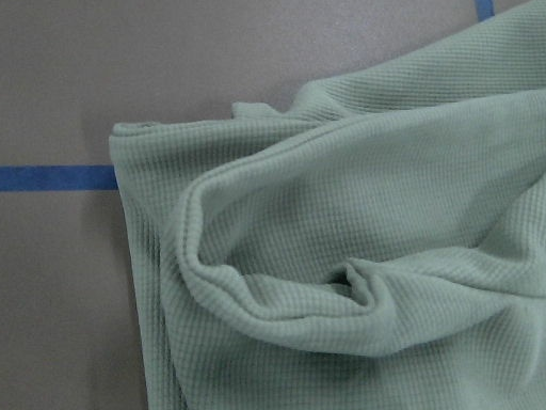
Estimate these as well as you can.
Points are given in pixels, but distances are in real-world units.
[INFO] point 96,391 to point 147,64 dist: 5 inches
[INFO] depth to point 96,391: 7 inches
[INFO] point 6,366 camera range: 7 inches
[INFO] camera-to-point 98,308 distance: 7 inches
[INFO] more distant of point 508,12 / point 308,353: point 508,12
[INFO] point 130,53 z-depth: 8 inches
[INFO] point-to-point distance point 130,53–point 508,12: 7 inches
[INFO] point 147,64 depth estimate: 8 inches
